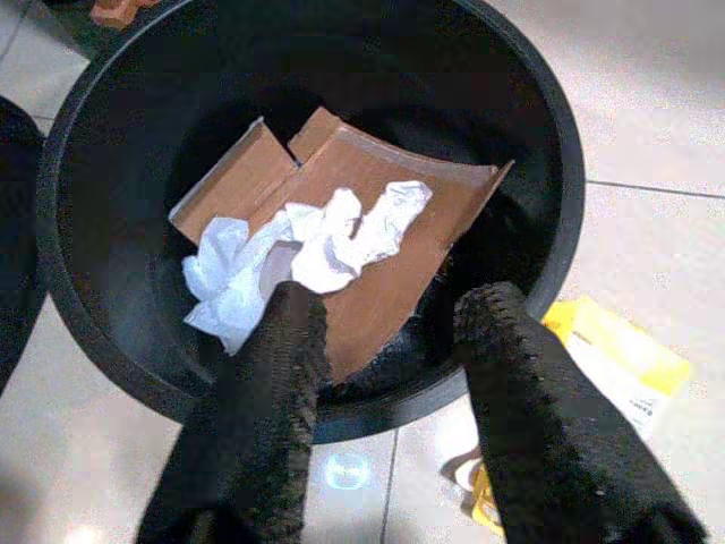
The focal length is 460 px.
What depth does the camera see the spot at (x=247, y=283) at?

10.9 inches

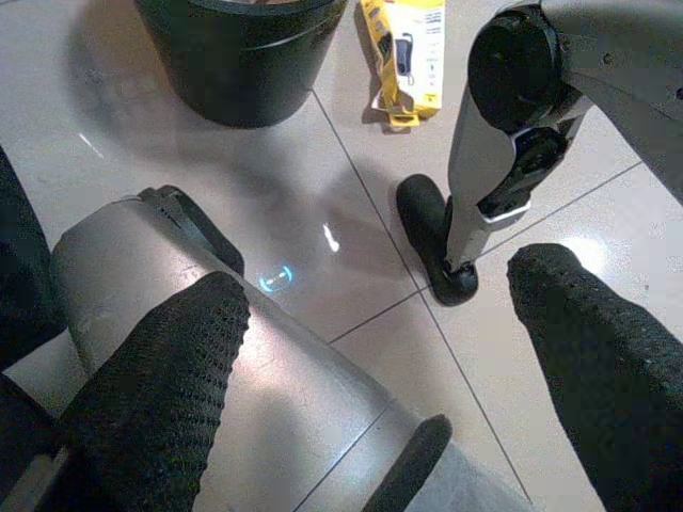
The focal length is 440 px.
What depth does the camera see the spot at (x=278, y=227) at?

23.7 inches

